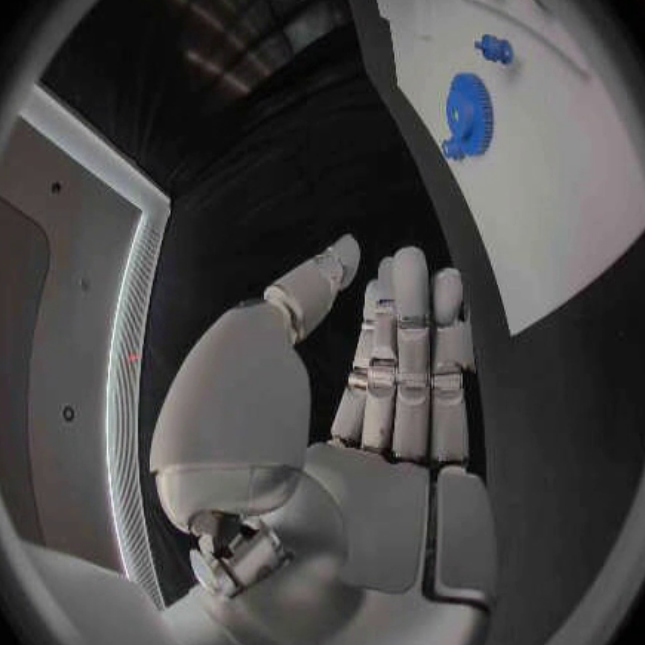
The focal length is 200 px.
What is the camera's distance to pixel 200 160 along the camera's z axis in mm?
1361

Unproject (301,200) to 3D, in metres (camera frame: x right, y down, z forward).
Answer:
(-0.099, -0.467, 0.898)

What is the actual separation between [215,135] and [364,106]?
1.156 meters

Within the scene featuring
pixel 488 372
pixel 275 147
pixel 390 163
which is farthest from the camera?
pixel 275 147

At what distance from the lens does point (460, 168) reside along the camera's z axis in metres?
0.168

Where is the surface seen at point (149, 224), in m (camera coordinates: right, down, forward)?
(-1.625, -0.749, 1.392)

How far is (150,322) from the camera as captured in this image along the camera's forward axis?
1349 millimetres

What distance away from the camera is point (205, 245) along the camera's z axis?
45.68 inches

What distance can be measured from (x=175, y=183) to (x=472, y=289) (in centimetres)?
231.8

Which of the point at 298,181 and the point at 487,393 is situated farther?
the point at 298,181

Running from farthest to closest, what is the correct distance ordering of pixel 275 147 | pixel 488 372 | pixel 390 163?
pixel 275 147, pixel 390 163, pixel 488 372

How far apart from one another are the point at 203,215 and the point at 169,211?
0.801m

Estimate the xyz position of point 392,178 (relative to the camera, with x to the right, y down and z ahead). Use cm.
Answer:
(29.4, -48.8, 74.4)

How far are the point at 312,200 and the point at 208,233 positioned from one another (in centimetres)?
77.3

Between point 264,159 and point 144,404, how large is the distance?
1.776m

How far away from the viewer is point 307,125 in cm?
99.4

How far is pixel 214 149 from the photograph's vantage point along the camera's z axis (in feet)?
4.257

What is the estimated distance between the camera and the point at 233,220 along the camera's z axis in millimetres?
1082

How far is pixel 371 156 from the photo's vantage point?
79.9cm

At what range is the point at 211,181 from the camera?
4.281 feet

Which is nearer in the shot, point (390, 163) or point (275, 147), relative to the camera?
point (390, 163)

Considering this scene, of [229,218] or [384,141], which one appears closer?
[384,141]

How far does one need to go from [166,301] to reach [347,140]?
1509mm
